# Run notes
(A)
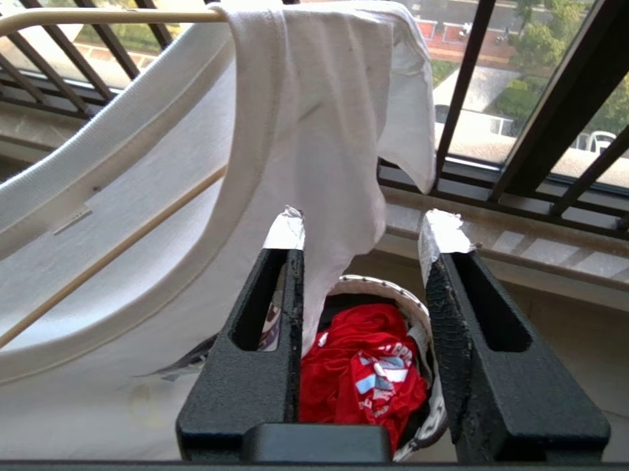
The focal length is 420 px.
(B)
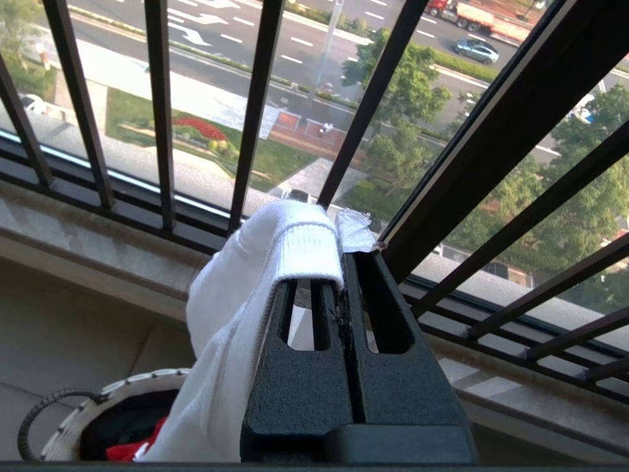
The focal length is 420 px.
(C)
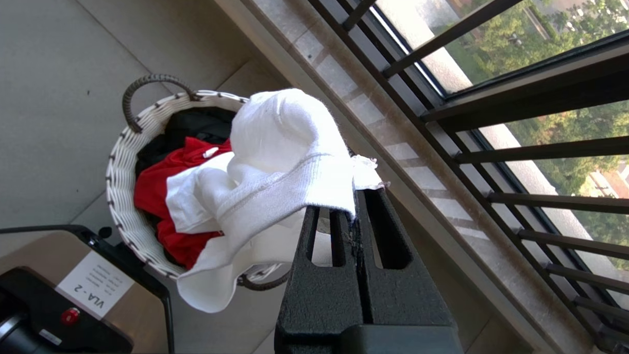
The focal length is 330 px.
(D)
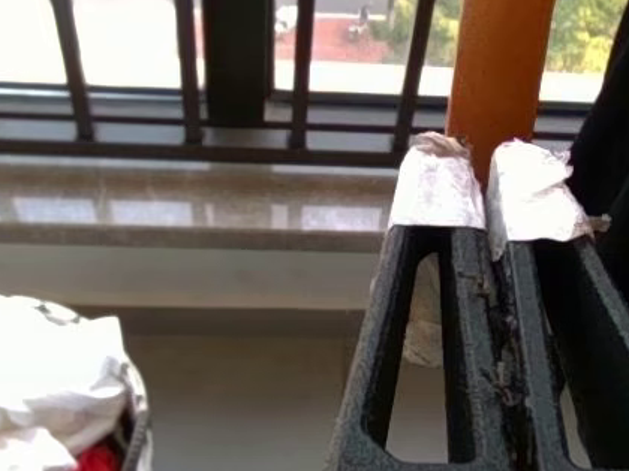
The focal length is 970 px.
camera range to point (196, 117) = 121.1cm
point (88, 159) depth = 127.0cm
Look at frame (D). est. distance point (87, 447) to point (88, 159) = 40.8cm
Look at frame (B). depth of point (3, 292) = 103.6cm
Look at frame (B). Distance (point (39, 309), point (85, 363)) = 18.8cm
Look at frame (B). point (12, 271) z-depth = 106.1cm
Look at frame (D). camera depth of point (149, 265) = 132.6cm
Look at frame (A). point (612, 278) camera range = 88.8cm
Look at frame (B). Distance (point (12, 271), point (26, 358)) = 24.0cm
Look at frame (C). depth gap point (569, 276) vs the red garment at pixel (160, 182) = 16.2cm
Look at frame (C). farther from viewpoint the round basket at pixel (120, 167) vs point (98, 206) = Point (98, 206)
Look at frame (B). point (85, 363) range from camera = 100.8cm
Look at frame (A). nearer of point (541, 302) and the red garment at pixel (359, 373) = The red garment at pixel (359, 373)
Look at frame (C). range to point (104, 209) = 91.2cm
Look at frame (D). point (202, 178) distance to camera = 128.7cm
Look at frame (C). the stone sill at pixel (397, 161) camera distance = 81.8cm
